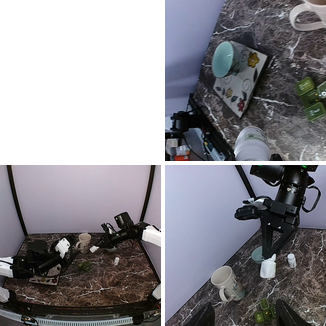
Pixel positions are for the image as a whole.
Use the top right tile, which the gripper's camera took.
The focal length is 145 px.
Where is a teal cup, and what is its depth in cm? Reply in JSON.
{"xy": [223, 59], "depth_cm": 46.2}
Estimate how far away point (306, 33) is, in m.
0.322
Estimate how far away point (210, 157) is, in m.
0.561
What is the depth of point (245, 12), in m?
0.502
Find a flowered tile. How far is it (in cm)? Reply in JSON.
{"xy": [241, 76], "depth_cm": 46.0}
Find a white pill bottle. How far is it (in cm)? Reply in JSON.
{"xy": [253, 154], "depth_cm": 8.9}
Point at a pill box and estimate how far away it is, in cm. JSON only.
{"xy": [315, 97], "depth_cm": 28.8}
